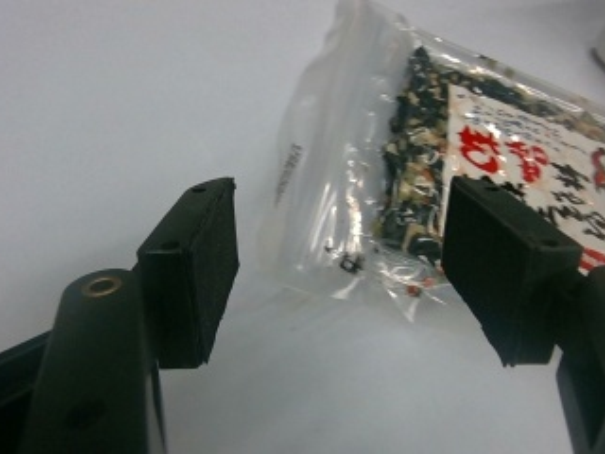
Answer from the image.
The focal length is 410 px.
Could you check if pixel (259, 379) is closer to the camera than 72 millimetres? no
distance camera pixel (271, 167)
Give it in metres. 0.183
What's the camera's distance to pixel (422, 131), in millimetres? 193
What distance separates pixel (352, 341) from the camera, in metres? 0.152
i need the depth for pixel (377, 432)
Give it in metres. 0.138
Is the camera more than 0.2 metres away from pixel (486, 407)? no
